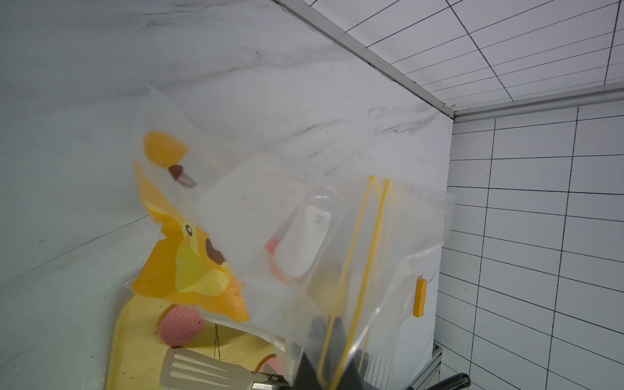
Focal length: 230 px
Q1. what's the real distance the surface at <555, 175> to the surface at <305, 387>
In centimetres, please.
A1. 78.0 centimetres or so.

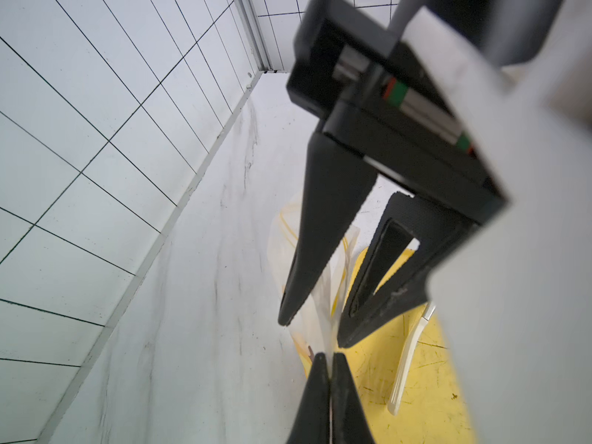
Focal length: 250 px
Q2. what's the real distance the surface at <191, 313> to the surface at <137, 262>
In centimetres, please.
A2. 15.6 centimetres or so.

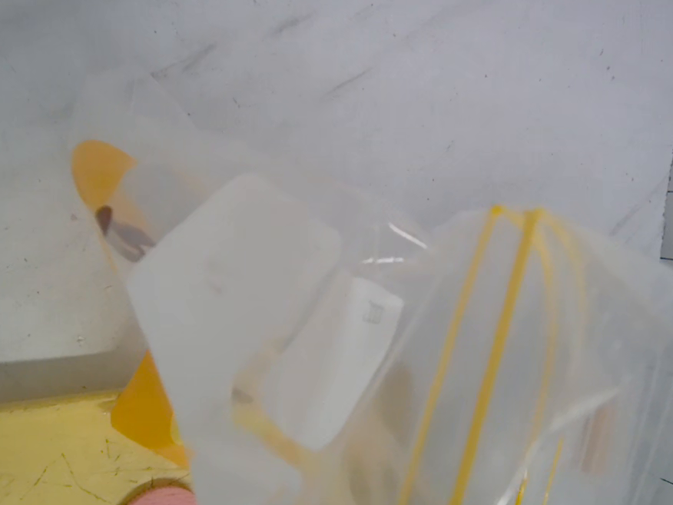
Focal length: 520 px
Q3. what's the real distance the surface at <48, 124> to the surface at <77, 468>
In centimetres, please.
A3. 12.7 centimetres or so.

